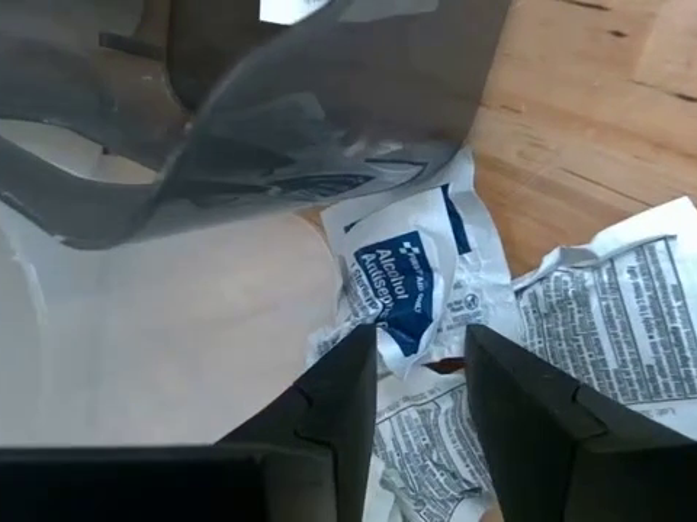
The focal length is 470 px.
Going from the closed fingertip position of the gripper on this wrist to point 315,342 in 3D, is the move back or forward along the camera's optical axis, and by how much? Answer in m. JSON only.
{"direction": "forward", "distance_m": 0.041}

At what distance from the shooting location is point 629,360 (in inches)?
3.90

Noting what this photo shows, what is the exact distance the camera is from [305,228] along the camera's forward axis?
5.74 inches

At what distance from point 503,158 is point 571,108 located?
18mm

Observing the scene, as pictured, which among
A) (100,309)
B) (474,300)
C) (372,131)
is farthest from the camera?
(100,309)

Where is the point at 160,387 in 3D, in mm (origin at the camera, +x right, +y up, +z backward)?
(-78, -53, -203)

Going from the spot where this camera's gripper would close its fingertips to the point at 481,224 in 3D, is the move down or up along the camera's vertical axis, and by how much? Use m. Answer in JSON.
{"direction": "up", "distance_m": 0.028}

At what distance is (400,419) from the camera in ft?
0.433

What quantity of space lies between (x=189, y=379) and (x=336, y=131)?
14.5 centimetres

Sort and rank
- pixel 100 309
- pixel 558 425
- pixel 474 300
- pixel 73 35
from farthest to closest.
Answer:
pixel 100 309
pixel 73 35
pixel 474 300
pixel 558 425

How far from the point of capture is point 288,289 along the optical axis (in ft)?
0.494

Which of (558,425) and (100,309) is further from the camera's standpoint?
(100,309)

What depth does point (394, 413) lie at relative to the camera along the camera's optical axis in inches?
5.23

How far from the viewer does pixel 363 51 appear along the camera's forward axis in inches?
2.75

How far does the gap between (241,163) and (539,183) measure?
0.238ft

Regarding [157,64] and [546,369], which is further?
[157,64]

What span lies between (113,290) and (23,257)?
0.118 feet

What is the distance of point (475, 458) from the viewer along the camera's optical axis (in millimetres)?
121

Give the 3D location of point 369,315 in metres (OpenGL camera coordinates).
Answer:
(0.006, -0.015, -0.132)

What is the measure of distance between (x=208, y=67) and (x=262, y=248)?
6.7cm

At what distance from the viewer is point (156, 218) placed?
0.060 metres

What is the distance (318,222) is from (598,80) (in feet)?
0.275

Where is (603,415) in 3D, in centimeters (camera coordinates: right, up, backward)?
(3.5, -2.1, -6.2)

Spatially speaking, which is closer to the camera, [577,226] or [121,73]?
[577,226]

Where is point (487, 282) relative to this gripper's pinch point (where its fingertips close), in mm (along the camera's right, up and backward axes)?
(15, 14, -6)

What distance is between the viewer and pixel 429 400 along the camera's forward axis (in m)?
0.127

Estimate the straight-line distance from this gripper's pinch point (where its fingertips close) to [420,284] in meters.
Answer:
0.019
